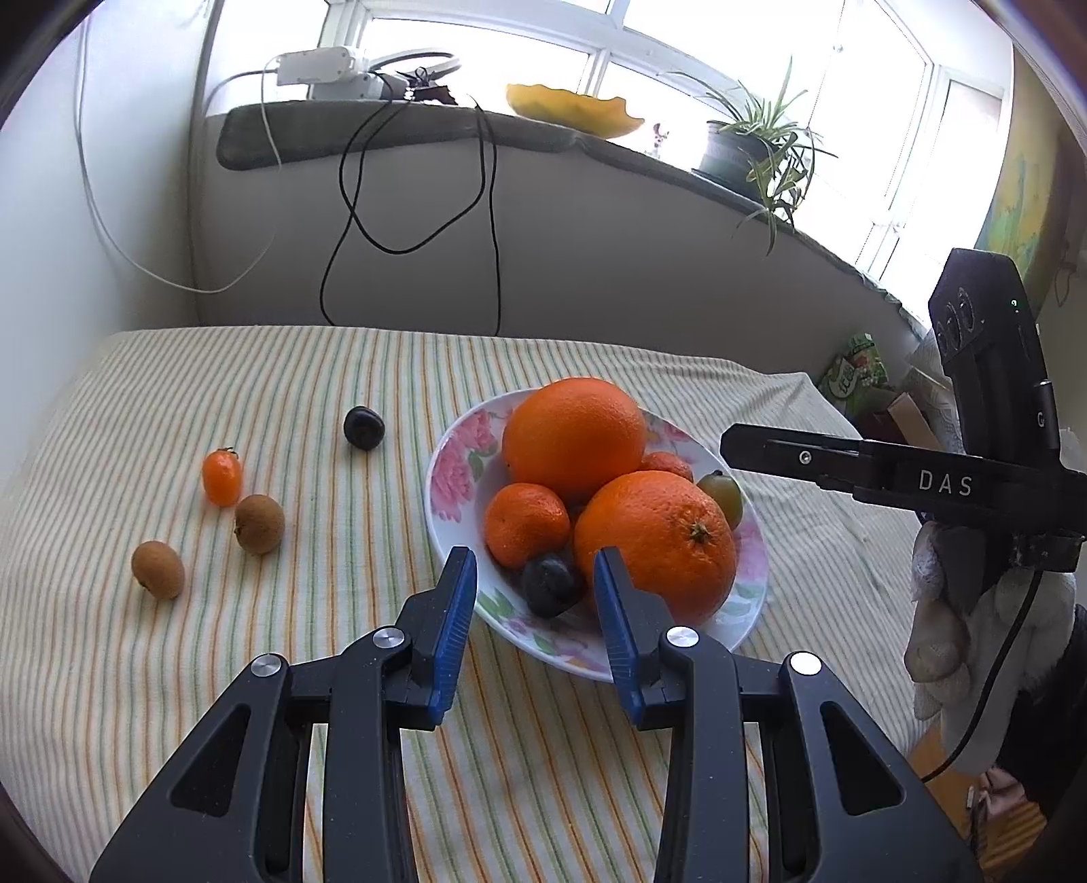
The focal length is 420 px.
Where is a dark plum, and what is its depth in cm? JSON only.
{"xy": [551, 585], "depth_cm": 14.7}
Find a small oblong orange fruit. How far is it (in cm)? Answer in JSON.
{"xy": [223, 477], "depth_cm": 16.5}
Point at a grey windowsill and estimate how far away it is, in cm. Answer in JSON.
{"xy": [408, 130], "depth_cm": 33.6}
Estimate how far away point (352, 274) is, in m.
0.442
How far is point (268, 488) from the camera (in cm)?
18.7
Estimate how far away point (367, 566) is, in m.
0.174
